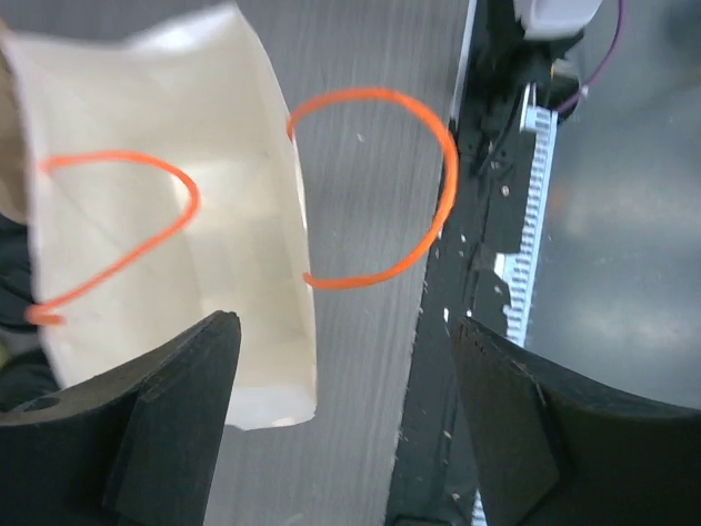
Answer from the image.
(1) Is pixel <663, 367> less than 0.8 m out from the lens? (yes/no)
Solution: Yes.
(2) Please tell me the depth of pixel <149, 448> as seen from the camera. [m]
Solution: 0.082
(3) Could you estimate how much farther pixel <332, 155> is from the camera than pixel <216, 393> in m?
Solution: 0.364
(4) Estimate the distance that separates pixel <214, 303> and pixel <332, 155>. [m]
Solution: 0.207
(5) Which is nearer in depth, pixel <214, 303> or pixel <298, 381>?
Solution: pixel <298, 381>
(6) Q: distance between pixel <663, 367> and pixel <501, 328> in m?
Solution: 0.211
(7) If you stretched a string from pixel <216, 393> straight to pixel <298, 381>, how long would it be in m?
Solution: 0.121
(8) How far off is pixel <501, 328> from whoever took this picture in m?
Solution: 0.497
